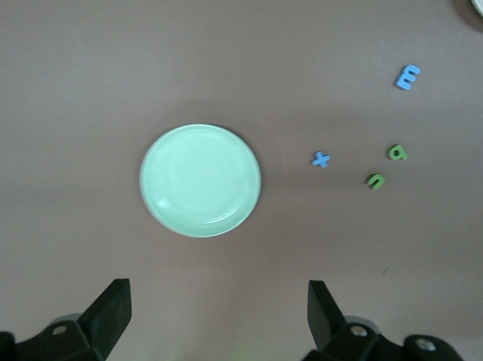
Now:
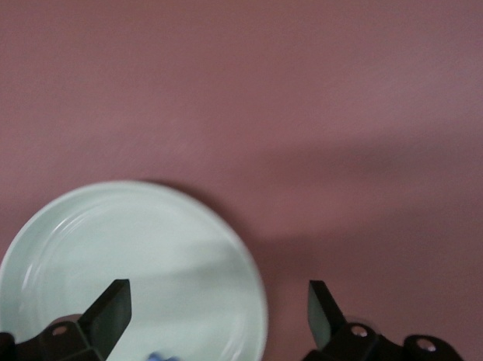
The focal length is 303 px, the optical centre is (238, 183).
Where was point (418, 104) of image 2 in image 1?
[340, 105]
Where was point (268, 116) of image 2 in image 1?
[274, 101]
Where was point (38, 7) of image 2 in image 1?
[173, 32]
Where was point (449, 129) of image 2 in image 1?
[351, 118]
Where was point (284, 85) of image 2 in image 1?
[283, 88]
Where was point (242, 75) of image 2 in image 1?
[265, 80]
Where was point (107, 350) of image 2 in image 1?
on the gripper
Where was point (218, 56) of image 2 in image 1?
[256, 69]
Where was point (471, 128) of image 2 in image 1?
[360, 119]
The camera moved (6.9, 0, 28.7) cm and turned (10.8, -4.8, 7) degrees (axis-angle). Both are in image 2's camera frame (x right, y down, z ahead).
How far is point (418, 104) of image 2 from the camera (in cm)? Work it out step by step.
In image 1: (340, 105)
Lens distortion: small
Corrected for the turn = (340, 105) rotated by (-10.8, 4.8, -7) degrees = (358, 149)
Shift in x = 358 - 418 = -60 px
Pixels from centre = 358 - 238 = 120 px
Depth = (focal length · move right - pixels from centre · move ahead) / shift = (303 · 6.9 - 120 · 28.7) / (-60) = (2090.7 - 3444) / (-60) = -1353.3 / (-60) = 22.6 cm
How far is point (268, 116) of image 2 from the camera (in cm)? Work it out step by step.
In image 1: (274, 101)
Lens distortion: small
Corrected for the turn = (274, 101) rotated by (-10.8, 4.8, -7) degrees = (292, 154)
Shift in y = 154 - 116 = 38 px
Pixels from centre = 154 - 183 = -29 px
Depth = (focal length · move down - pixels from centre · move ahead) / shift = (303 · 0 - (-29) · 28.7) / 38 = (0 - (-832.3)) / 38 = 832.3 / 38 = 21.9 cm
